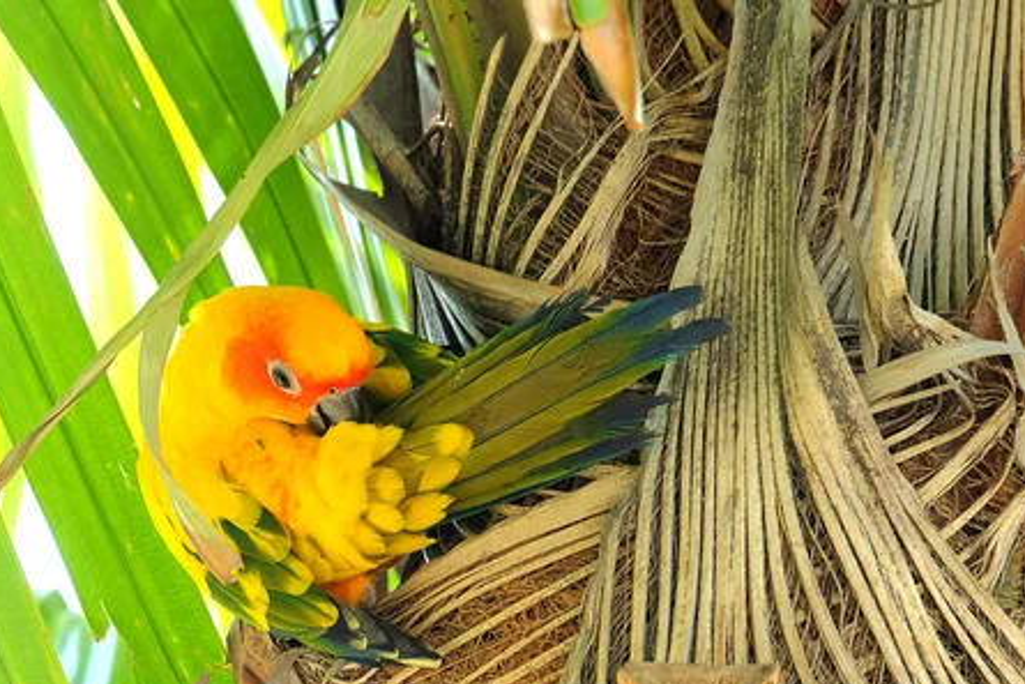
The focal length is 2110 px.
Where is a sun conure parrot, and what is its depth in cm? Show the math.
Location: (381, 441)
Endpoints: (155, 510), (722, 330)
Size in pixels = √((722 − 155)² + (510 − 330)²) = 595 px
Physical size ≈ 19.5 cm
Distance = focal length × physical size / size in pixels = 2110 × 19.5 / 595 = 69.2 cm
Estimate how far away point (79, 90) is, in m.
0.610
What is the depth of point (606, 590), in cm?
59.4
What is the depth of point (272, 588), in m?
0.695
